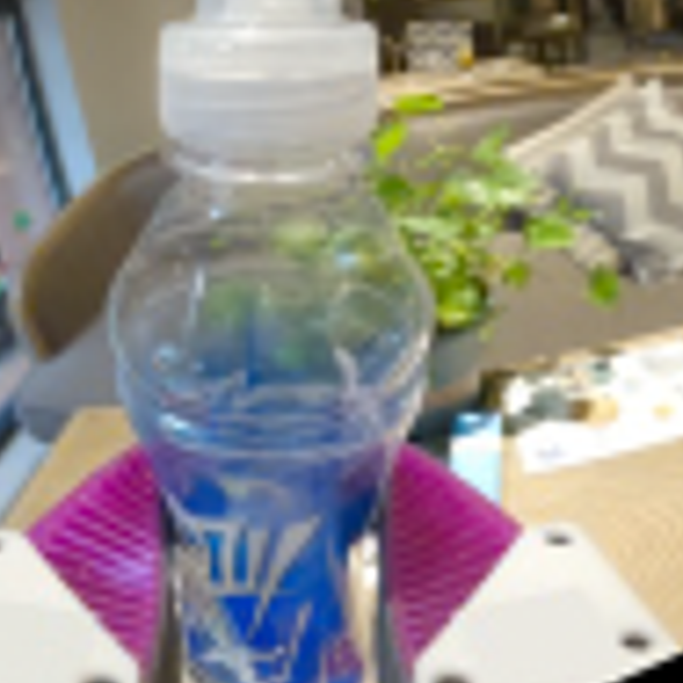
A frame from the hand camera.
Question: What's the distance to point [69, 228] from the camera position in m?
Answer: 1.36

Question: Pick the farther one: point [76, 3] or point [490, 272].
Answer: point [76, 3]

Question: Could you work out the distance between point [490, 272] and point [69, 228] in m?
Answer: 1.12

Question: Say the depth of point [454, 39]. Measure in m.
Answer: 3.28

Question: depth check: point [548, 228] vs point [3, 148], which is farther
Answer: point [3, 148]

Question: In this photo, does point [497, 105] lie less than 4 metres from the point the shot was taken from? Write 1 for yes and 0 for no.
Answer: 1

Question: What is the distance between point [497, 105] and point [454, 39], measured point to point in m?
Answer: 2.19

